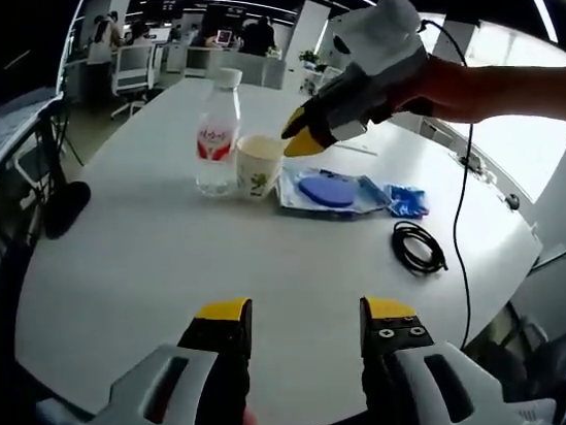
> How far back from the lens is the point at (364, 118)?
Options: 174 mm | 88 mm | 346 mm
174 mm
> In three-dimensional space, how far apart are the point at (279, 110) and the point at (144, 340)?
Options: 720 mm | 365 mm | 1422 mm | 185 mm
720 mm
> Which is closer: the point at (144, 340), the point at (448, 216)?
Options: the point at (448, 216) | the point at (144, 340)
the point at (144, 340)
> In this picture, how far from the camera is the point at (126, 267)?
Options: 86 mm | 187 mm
187 mm
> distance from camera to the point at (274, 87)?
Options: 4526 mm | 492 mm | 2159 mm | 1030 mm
1030 mm
